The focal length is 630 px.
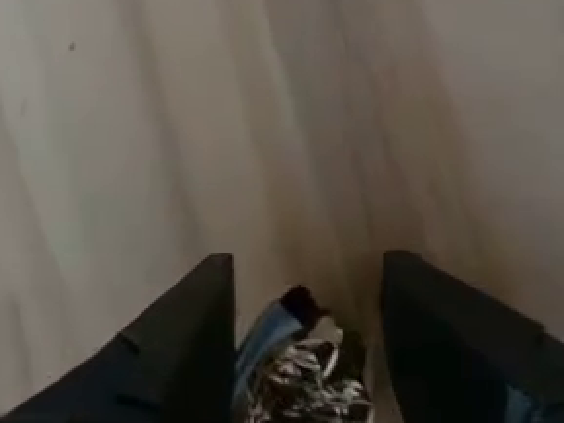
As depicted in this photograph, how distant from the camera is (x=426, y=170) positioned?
102 millimetres

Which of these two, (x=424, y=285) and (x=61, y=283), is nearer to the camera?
(x=424, y=285)

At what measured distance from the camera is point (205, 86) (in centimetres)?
10.7

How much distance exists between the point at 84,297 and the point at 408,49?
0.072 metres

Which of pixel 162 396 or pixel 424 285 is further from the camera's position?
pixel 424 285

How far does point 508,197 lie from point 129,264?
2.56 inches

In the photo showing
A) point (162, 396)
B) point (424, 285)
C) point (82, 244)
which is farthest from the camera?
point (82, 244)

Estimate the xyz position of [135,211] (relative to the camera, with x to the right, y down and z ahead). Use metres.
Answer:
(-0.026, 0.000, 0.112)

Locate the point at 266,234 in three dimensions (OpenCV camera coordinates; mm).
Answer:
(-3, 4, 108)

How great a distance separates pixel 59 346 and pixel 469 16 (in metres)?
0.093

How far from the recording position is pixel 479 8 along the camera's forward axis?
0.098 m

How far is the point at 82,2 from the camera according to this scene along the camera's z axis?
4.34 inches

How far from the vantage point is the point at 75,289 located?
11.7 cm

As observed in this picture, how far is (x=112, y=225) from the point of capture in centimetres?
11.4

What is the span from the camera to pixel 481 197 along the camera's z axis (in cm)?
10.1

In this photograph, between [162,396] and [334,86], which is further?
[334,86]

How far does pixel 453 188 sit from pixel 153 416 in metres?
0.062

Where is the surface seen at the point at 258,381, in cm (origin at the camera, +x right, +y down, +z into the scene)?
(-0.4, 2.7, 10.2)

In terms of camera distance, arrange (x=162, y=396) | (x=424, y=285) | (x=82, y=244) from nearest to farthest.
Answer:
(x=162, y=396)
(x=424, y=285)
(x=82, y=244)

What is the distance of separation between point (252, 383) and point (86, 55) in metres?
0.064

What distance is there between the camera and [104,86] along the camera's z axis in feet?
0.364

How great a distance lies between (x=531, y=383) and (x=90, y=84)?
0.085 m

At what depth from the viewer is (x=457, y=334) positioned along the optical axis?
7.8 centimetres
